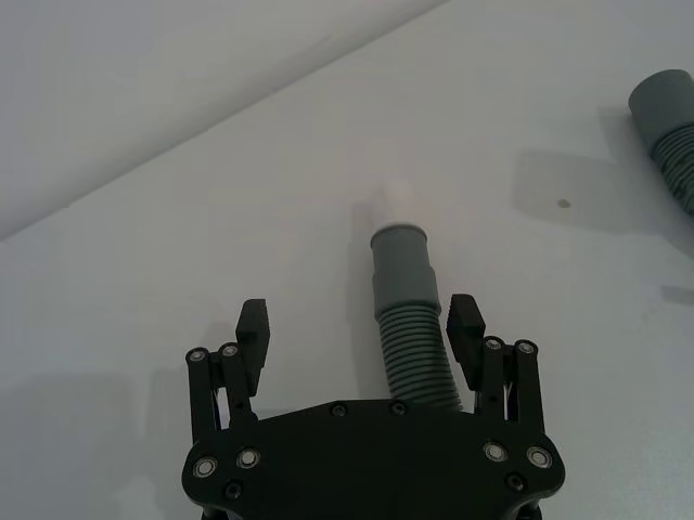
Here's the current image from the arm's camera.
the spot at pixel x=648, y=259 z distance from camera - 16.7 cm
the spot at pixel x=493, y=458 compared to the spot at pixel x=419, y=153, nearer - the spot at pixel x=493, y=458
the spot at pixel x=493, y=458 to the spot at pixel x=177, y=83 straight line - 23.2 cm
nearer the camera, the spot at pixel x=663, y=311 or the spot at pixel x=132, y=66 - the spot at pixel x=663, y=311
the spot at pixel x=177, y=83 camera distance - 23.1 cm
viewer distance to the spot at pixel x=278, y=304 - 16.6 cm
